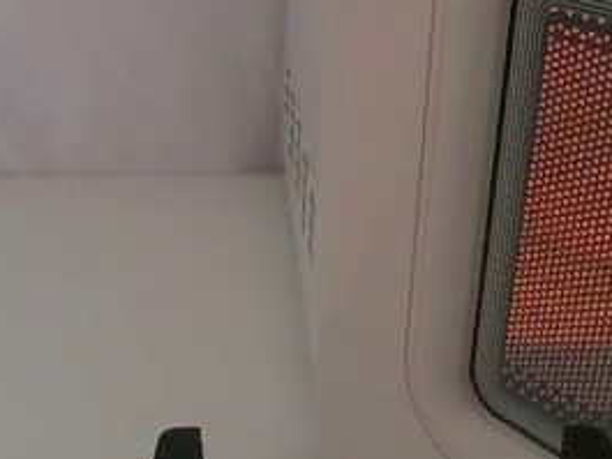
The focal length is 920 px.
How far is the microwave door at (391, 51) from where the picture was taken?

9.9 inches

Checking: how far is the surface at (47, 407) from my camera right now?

15.2 inches

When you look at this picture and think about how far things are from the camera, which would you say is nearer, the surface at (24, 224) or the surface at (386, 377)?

the surface at (386, 377)

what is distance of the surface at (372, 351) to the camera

11.8 inches

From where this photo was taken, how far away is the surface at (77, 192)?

21.6 inches

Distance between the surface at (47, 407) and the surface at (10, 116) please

9.0 inches

